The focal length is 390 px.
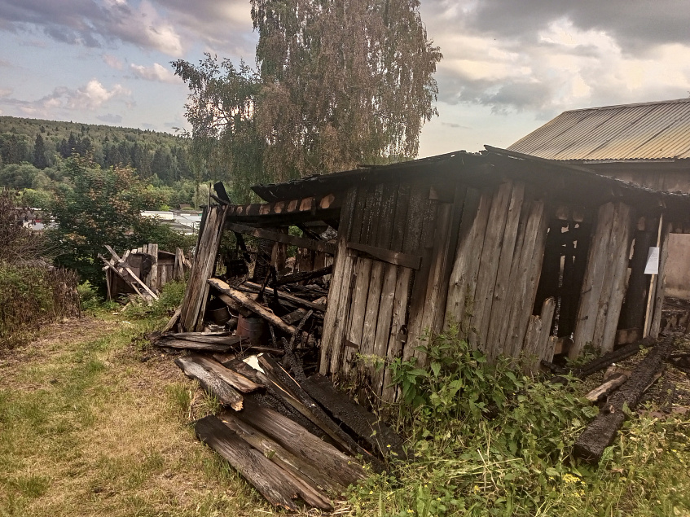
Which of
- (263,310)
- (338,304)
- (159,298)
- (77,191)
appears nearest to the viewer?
(338,304)

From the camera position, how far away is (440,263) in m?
4.01

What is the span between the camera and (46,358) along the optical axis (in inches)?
285

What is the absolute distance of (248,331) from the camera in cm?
712

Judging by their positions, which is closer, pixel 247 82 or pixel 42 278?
pixel 42 278

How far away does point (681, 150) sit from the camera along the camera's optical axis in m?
9.24

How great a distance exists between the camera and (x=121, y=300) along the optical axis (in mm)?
12500

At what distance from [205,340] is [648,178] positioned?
10967mm

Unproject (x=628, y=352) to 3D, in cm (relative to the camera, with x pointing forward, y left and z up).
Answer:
(528, -382, -127)

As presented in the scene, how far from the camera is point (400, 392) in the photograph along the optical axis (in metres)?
4.20

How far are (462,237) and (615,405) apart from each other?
2.12 metres

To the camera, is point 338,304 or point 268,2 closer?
point 338,304

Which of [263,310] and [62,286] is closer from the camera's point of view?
[263,310]

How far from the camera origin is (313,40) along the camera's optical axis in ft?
57.1

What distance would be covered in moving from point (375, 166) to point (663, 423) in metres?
3.57

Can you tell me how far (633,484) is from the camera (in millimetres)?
2994

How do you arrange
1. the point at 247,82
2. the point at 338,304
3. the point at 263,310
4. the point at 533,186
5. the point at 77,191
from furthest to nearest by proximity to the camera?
the point at 247,82
the point at 77,191
the point at 263,310
the point at 338,304
the point at 533,186

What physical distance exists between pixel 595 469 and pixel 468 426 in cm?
101

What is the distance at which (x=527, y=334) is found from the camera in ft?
14.9

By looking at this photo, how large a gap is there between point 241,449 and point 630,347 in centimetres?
536

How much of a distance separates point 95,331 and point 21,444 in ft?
16.6

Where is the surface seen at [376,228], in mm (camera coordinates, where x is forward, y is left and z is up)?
(4758, -386, 367)

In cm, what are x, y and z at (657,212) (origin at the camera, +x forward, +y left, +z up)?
(559, -445, 65)
